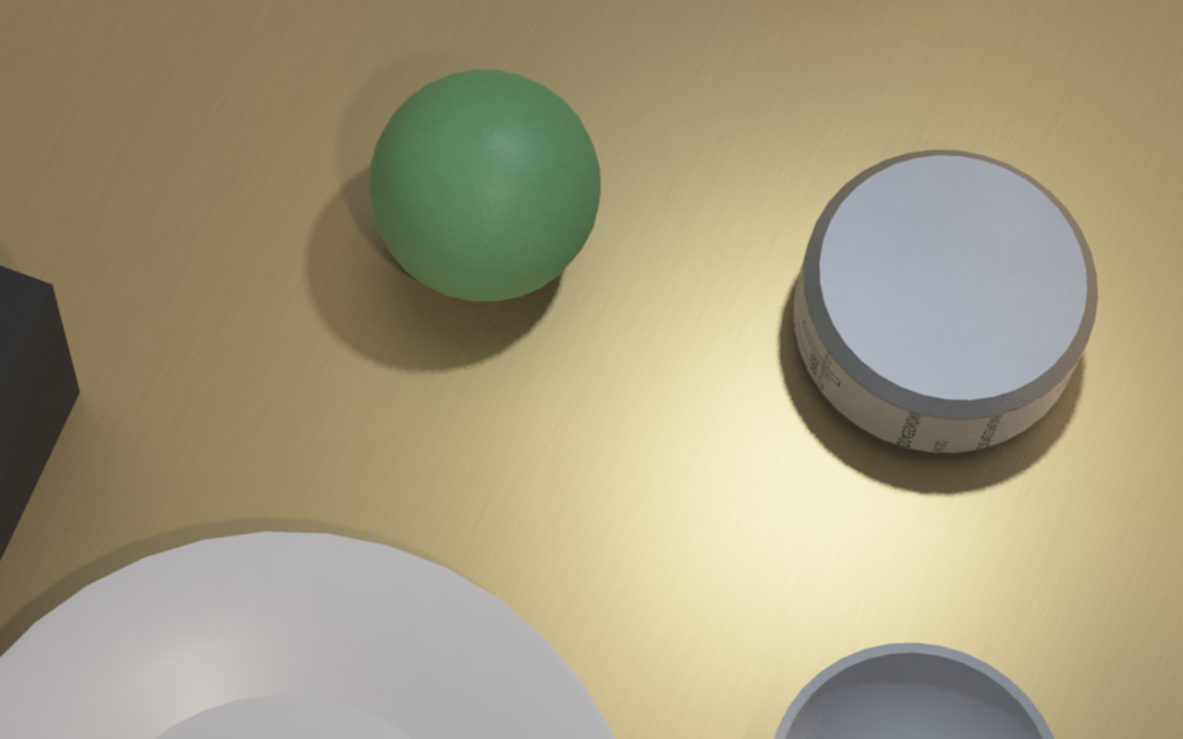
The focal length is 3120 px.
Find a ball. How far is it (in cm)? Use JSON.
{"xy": [484, 185], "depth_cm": 86.3}
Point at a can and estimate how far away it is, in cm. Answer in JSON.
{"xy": [945, 300], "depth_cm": 88.8}
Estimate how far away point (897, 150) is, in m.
0.946
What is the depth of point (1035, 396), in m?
0.882
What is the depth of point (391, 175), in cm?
87.5
